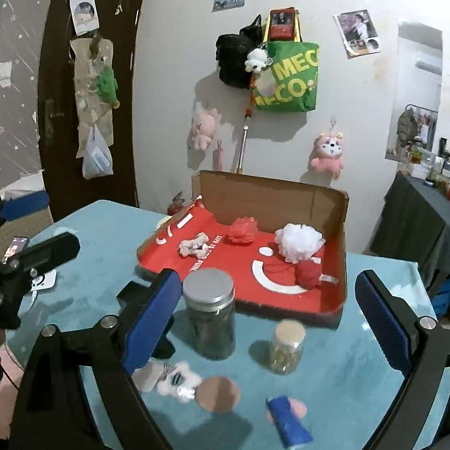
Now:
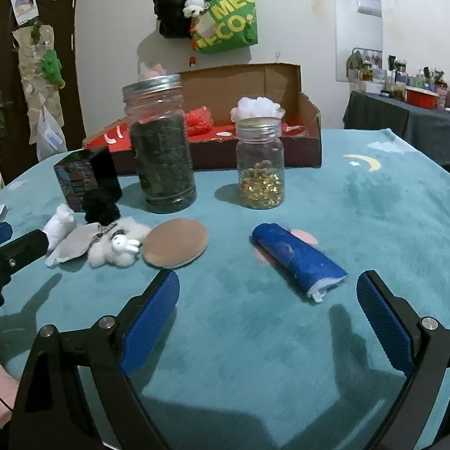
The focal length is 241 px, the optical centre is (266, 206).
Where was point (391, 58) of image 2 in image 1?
[442, 140]
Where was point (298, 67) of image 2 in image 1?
[345, 195]
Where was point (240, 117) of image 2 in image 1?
[282, 244]
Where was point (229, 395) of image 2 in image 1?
out of view
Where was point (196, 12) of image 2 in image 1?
[257, 67]
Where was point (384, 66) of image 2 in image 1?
[435, 147]
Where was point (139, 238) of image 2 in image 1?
[194, 387]
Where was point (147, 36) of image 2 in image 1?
[206, 76]
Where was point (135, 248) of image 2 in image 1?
[192, 396]
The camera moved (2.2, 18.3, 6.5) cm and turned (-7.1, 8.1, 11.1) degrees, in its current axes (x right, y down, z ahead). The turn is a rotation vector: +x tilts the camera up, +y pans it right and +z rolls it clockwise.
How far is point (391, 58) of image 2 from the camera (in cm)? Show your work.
In image 1: (442, 140)
Lens distortion: too large to triangulate
Depth ≈ 107.9 cm
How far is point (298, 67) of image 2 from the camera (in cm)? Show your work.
In image 1: (345, 195)
Lens distortion: too large to triangulate
Depth ≈ 43.5 cm
